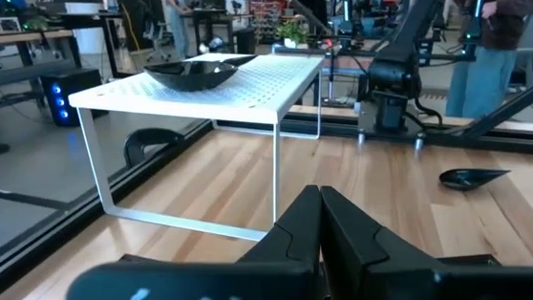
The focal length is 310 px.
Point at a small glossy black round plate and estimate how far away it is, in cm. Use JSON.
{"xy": [185, 75], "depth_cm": 32.8}
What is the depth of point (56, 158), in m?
2.436
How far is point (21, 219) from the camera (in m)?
1.741
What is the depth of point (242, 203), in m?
0.417
